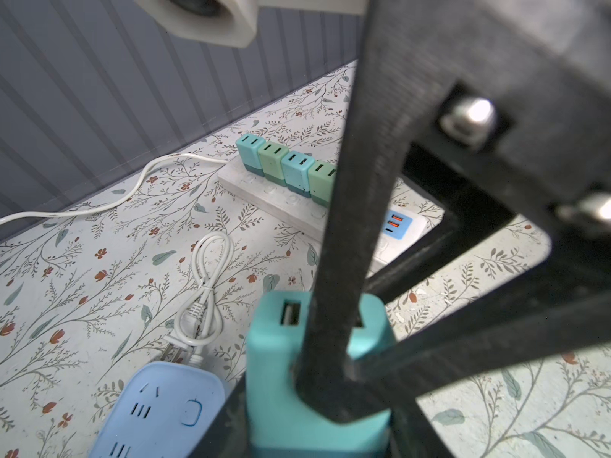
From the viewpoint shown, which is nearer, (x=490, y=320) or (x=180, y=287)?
(x=490, y=320)

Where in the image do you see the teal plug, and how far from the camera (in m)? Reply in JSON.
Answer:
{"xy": [280, 357], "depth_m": 0.064}

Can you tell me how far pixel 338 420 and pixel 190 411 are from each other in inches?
8.12

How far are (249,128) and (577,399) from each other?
0.565m

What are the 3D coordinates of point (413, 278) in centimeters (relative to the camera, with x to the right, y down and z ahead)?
(4.0, 1.7, 9.4)

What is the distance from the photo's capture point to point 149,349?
282 millimetres

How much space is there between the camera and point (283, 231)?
35.1 centimetres

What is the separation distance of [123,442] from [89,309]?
178 millimetres

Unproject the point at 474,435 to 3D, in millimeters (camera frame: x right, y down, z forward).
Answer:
(133, 150, 194)

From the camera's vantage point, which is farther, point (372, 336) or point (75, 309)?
point (75, 309)

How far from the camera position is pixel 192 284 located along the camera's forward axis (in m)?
0.323

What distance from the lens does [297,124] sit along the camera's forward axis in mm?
510

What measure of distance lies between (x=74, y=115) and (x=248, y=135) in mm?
306

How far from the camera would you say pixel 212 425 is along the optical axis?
6.7 centimetres

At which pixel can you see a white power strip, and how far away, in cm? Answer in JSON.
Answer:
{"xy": [264, 194], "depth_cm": 35.5}

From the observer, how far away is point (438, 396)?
0.699ft

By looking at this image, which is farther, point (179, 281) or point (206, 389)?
point (179, 281)

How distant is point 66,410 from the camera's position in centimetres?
25.9

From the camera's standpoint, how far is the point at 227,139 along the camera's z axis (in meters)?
0.514
